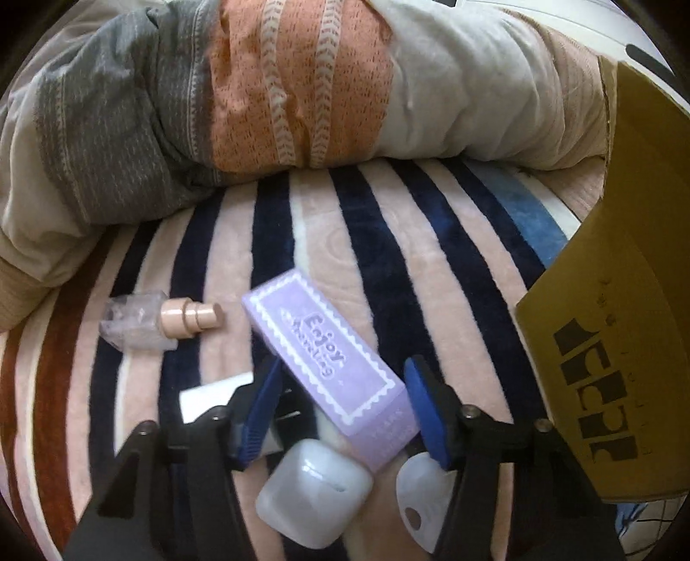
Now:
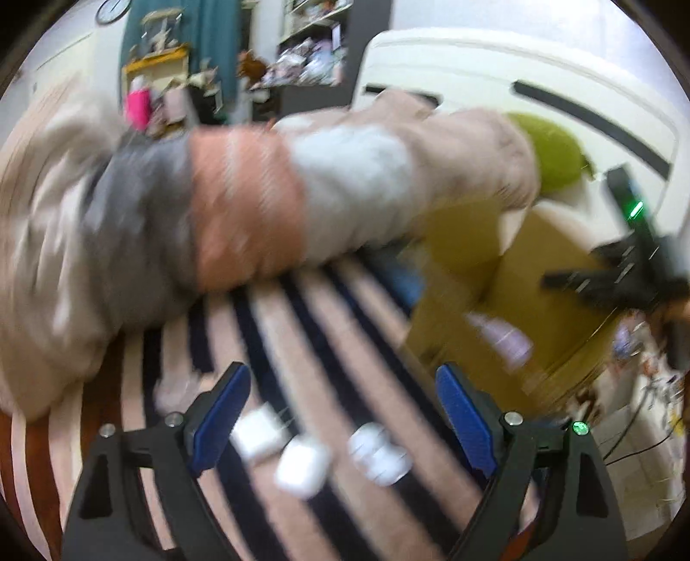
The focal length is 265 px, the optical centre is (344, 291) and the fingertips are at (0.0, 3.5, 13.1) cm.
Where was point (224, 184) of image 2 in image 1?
[262, 14]
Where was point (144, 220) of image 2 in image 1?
[135, 69]
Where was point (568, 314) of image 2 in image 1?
out of view
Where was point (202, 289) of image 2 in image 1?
[215, 172]
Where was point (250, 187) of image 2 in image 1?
[300, 17]
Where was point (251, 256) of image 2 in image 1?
[293, 125]
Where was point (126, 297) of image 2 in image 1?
[93, 174]
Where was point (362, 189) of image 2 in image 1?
[479, 54]
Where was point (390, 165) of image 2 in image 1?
[521, 39]
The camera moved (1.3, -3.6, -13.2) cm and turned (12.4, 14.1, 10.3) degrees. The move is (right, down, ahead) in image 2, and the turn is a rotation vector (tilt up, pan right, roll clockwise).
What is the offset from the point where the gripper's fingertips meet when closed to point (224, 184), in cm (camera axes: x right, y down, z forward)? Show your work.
Match in image 1: (262, 14)
Lens distortion: too large to triangulate
Depth by eye ≈ 24.9 cm
Right of the camera ≈ -13.0 cm
Down from the camera ≈ -11.6 cm
Offset = (right, down, depth) − fingertips = (-13.0, -11.6, 24.9) − (0.0, 3.5, 13.1) = (-13.0, -15.1, 11.8) cm
Is that point where the fingertips would close? no
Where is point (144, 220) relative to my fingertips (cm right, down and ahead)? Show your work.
Match in image 1: (135, 69)
Lens distortion: too large to triangulate
Depth by eye ≈ 20.8 cm
Right of the camera ≈ -20.7 cm
Down from the camera ≈ -7.2 cm
Offset = (right, down, depth) − fingertips = (-20.7, -7.2, 20.8) − (0.0, 3.5, 13.1) = (-20.7, -10.7, 7.7) cm
Is that point where the fingertips would close? no
